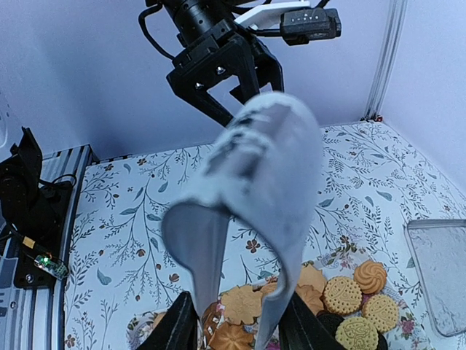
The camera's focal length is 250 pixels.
Would shifting the gripper slightly leftward, as seen by the camera, bring it nearer to the golden cookie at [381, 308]?
(a) no
(b) yes
Answer:
a
To drag the golden cookie away from the centre of the photo, which way should it be pulled, left or right?
(a) left
(b) right
Answer:
b
